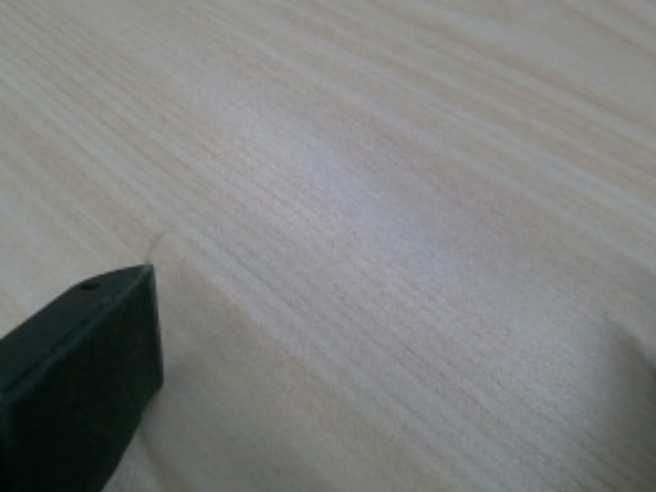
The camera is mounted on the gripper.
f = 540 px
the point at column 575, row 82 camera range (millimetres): 129
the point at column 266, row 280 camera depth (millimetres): 108
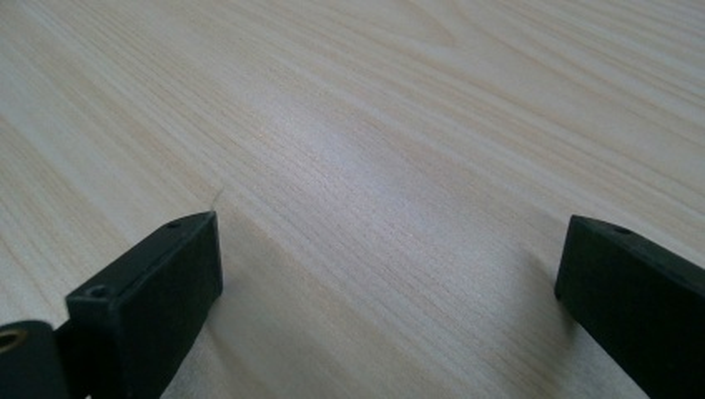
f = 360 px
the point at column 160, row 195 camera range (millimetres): 112
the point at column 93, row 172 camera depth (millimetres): 116
